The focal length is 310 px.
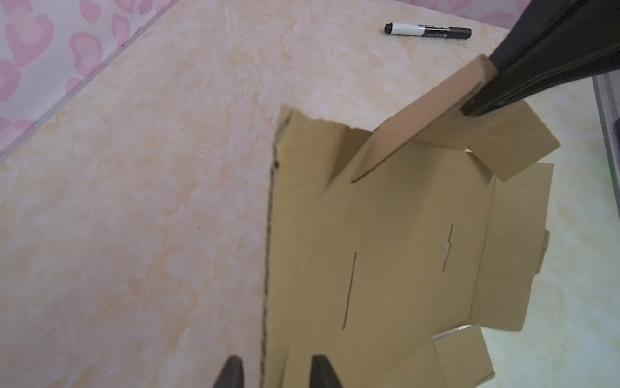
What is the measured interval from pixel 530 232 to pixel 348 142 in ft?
0.810

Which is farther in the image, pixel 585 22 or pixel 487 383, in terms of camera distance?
pixel 487 383

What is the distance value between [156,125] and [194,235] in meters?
0.168

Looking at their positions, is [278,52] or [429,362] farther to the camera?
[278,52]

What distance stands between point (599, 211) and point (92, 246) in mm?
579

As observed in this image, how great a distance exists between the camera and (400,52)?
538mm

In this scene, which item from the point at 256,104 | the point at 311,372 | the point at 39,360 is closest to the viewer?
the point at 311,372

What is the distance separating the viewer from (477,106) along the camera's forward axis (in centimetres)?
15.5

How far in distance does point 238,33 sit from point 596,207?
1.793ft

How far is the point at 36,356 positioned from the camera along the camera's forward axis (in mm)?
249

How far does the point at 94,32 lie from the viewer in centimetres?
44.8

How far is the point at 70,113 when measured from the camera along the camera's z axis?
1.287 feet

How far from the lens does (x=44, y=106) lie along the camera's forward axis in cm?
39.1

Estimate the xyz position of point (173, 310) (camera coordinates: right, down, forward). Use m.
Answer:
(-0.131, 0.104, 0.285)

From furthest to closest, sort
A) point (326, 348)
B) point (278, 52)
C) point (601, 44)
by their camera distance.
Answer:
1. point (278, 52)
2. point (326, 348)
3. point (601, 44)

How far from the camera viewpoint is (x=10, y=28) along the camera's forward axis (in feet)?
1.113

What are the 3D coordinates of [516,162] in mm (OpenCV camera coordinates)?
(153, -22, 254)

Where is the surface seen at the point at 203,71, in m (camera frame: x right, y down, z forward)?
(-0.167, -0.176, 0.465)

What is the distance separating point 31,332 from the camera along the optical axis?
257 mm

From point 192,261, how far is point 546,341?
34.9 cm

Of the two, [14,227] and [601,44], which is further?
[14,227]

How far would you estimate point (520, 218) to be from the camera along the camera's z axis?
0.963 ft

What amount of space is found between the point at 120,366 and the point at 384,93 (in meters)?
0.453
